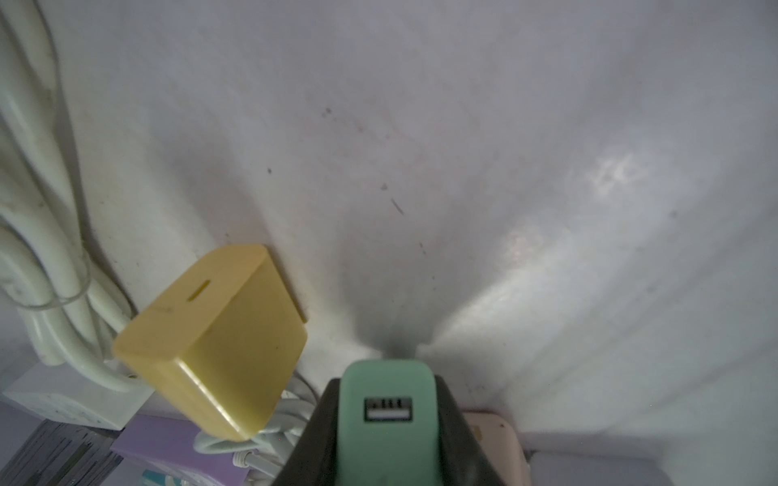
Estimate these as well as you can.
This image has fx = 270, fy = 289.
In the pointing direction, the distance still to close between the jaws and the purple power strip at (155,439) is 9 cm.
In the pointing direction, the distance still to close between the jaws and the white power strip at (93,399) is 6 cm.
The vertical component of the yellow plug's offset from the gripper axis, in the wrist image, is 3 cm up.
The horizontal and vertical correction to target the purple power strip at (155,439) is 23 cm left and 20 cm down.
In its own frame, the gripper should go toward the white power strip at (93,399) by 21 cm left and 9 cm down.
